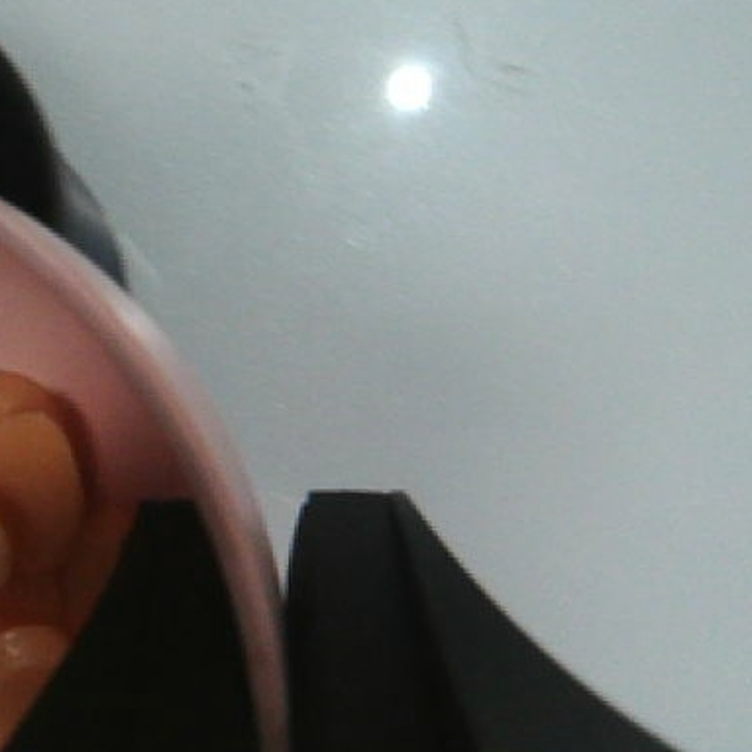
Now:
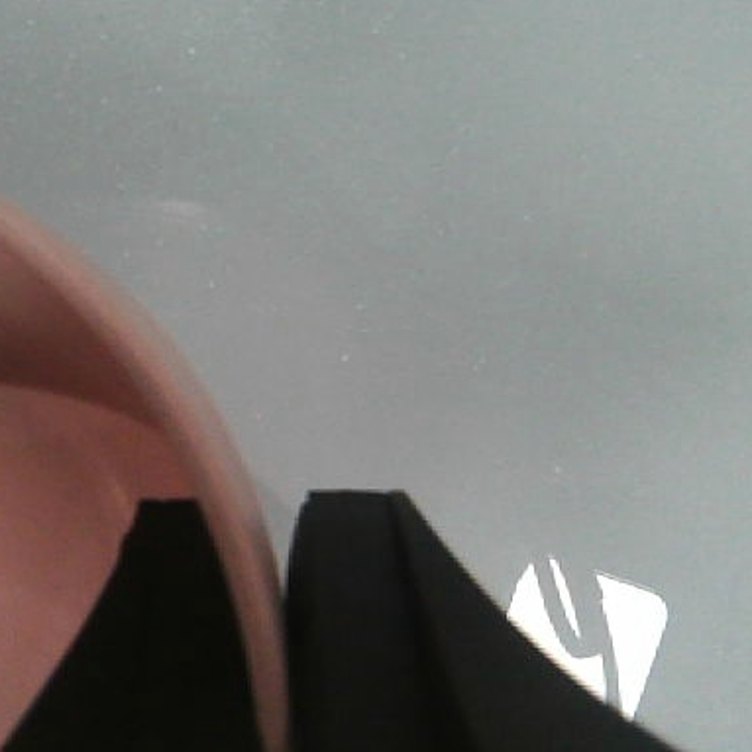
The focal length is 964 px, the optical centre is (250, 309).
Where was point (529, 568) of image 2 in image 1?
out of view
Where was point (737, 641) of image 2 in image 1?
out of view
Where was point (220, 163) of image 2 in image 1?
out of view
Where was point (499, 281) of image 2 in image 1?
out of view
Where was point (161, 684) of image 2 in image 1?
on the gripper
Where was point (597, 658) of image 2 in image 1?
out of view
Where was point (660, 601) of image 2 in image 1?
out of view
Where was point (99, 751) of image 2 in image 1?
on the gripper
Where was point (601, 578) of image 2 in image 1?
out of view
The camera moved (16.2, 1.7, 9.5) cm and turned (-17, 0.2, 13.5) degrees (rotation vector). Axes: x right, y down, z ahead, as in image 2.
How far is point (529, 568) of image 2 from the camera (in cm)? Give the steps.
Match in image 1: out of view, so can't triangulate
Estimated depth ≈ 17.6 cm
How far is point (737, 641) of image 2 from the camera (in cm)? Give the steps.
Match in image 1: out of view, so can't triangulate
Estimated depth ≈ 17.0 cm
